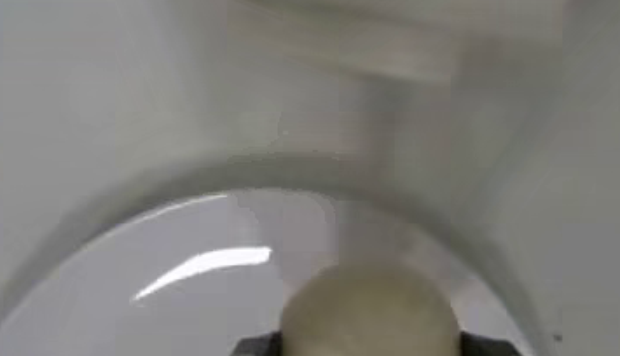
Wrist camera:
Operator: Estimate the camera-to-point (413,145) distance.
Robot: ~36 cm
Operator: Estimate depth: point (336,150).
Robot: ~35 cm
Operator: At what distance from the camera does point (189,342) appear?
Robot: ~32 cm
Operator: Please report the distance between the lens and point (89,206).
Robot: ~33 cm
